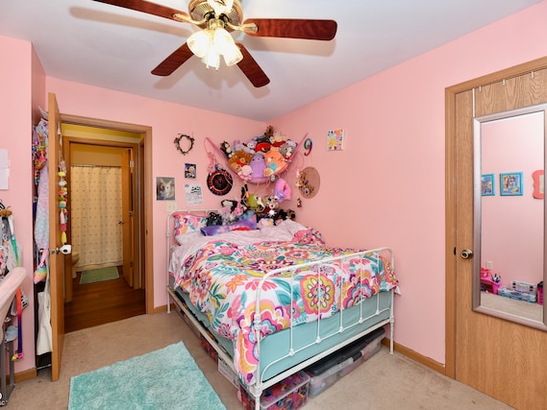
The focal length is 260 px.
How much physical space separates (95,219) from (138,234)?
1.62m

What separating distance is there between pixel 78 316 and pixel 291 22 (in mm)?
3720

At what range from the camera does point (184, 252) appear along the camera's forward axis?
8.88 ft

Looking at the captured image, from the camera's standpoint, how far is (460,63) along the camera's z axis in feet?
6.27

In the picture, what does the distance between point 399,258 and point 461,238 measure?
1.75 feet

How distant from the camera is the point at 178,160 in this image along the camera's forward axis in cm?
334

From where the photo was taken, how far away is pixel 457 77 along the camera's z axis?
1.94 meters

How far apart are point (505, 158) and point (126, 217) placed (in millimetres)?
4992

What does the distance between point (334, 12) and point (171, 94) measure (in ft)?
6.80

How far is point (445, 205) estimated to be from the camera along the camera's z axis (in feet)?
6.52

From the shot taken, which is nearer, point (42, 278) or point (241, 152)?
point (42, 278)

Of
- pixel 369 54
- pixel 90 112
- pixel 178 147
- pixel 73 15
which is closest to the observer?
pixel 73 15

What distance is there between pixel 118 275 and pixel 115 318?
1.87 meters

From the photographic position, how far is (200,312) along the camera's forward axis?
2.19 m

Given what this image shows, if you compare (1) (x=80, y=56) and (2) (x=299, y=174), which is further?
(2) (x=299, y=174)

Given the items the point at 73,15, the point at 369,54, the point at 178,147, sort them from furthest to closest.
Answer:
the point at 178,147
the point at 369,54
the point at 73,15

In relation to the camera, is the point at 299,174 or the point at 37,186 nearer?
the point at 37,186

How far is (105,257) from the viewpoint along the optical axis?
5.07 meters

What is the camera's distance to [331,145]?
2.91m

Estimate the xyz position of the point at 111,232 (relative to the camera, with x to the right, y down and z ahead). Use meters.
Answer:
(-3.09, 0.54, 5.12)

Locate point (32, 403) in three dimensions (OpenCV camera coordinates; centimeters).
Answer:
(-161, 133, 180)

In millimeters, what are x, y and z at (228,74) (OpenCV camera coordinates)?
(-434, -1270, 2551)

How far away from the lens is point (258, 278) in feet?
5.44
